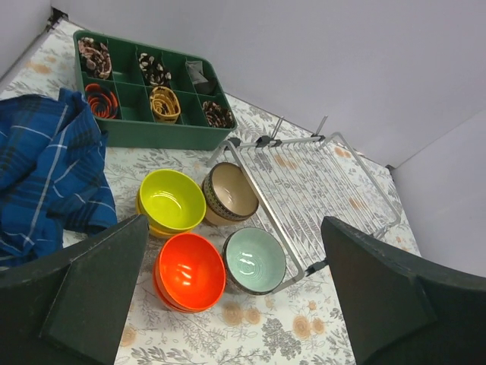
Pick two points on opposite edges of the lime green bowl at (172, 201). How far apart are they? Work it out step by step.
True span ≈ 10.5 cm
Edges: (140, 201), (204, 201)
Apparent span = 204 - 140 = 64 px
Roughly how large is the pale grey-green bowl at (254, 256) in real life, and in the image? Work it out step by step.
True span ≈ 11.2 cm
Edges: (230, 236), (278, 285)
Apparent span = sqrt((278 - 230)^2 + (285 - 236)^2) = 69 px
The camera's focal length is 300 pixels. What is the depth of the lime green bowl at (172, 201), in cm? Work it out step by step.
Depth = focal length * true span / apparent span = 300 * 10.5 / 64 = 49.2 cm
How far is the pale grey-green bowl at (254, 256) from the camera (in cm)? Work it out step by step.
Depth = focal length * true span / apparent span = 300 * 11.2 / 69 = 48.7 cm
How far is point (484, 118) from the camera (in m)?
0.90
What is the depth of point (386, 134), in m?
1.00
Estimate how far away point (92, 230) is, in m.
0.44
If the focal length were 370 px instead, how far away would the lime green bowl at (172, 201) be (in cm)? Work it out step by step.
Depth = focal length * true span / apparent span = 370 * 10.5 / 64 = 60.7 cm
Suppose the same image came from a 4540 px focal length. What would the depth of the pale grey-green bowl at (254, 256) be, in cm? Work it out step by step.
Depth = focal length * true span / apparent span = 4540 * 11.2 / 69 = 736.9 cm
